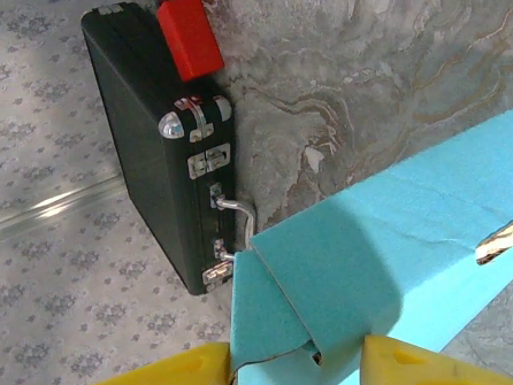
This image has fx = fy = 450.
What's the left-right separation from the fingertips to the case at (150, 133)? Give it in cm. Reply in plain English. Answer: The left/right gap between the gripper fingers and the case at (150, 133) measures 12.5 cm left.
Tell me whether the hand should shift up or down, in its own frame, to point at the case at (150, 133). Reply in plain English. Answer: To aim directly at the case at (150, 133), the end effector must shift, in its own frame, down.
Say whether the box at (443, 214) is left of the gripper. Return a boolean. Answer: false
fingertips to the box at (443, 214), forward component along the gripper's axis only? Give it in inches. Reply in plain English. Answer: Along the gripper's pointing direction, the box at (443, 214) lies ahead of the fingertips by 1.2 in.
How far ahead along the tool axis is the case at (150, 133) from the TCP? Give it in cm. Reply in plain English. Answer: Moving straight along its axis, the tool tip reaches the level of the case at (150, 133) after 30.4 cm.
